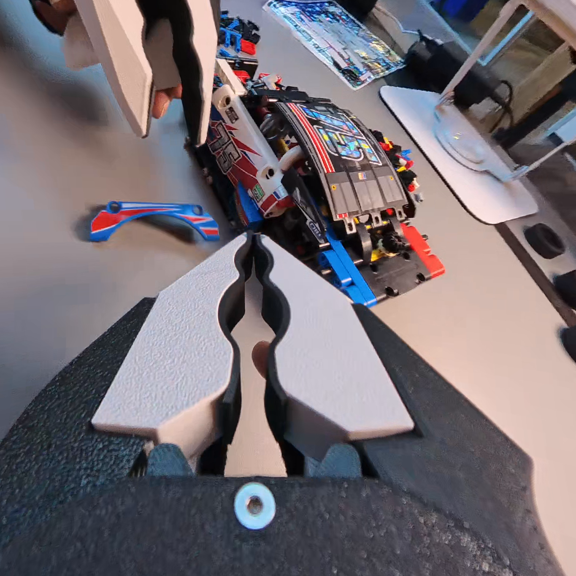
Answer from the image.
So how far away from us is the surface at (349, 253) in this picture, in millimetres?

201 millimetres

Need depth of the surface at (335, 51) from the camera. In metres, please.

0.426 metres

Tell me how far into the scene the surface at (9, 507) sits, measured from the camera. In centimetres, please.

5.1 centimetres

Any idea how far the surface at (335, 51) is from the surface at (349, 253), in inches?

14.4 inches

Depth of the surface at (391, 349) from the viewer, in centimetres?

8.5 centimetres

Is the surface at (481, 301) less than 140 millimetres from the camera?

no

